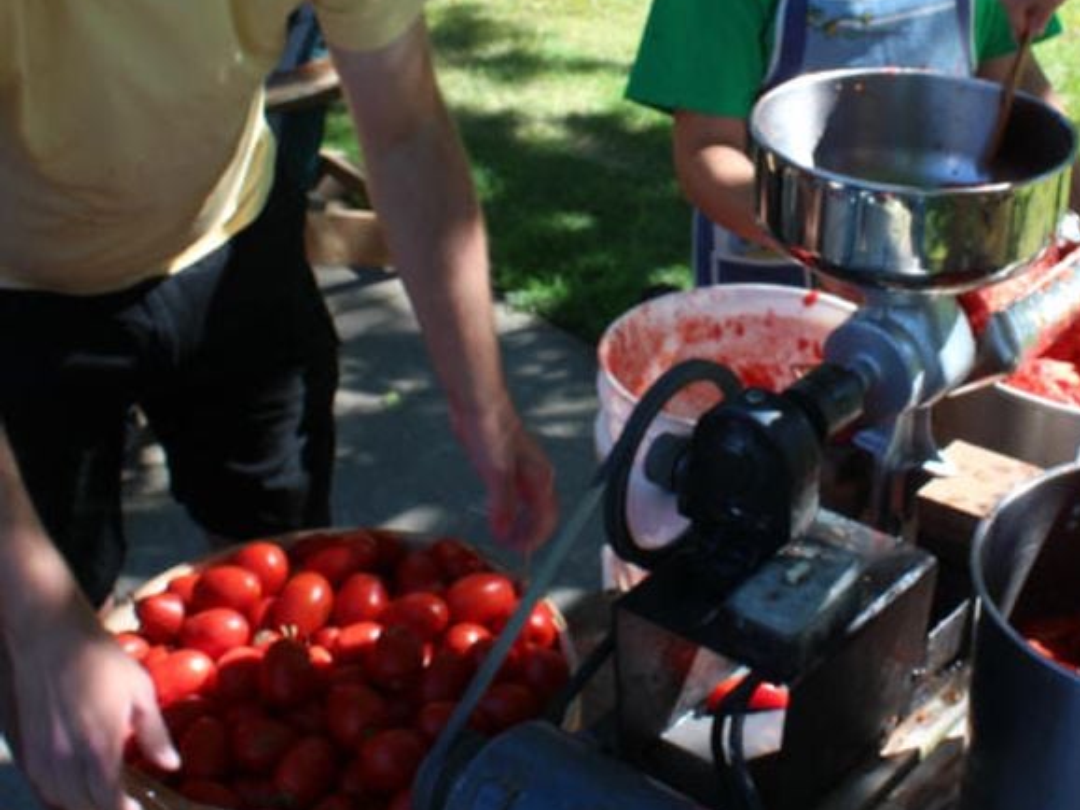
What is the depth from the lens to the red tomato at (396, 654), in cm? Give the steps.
Opposite edges: (412, 631), (382, 686)
True size parallel to the image plane ≈ 7.6 cm
Size in pixels = √((412 − 382)² + (686 − 631)²) = 63 px
Focal length ≈ 1780 px
Distance from the camera = focal length × true size ÷ size in pixels = 1780 × 7.6 ÷ 63 = 214.7 cm
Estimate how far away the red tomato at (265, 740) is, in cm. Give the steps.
Opposite edges: (230, 737), (293, 737)
True size parallel to the image plane ≈ 7.6 cm
Size in pixels = 293 − 230 = 63 px
Distance from the camera = focal length × true size ÷ size in pixels = 1780 × 7.6 ÷ 63 = 214.7 cm
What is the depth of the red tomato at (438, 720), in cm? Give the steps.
Opposite edges: (433, 698), (433, 742)
True size parallel to the image plane ≈ 5.2 cm
Size in pixels = 742 − 698 = 44 px
Distance from the camera = focal length × true size ÷ size in pixels = 1780 × 5.2 ÷ 44 = 210.4 cm
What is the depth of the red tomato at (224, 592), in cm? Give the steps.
Opposite edges: (195, 589), (262, 589)
True size parallel to the image plane ≈ 8.7 cm
Size in pixels = 262 − 195 = 67 px
Distance from the camera = focal length × true size ÷ size in pixels = 1780 × 8.7 ÷ 67 = 231.1 cm
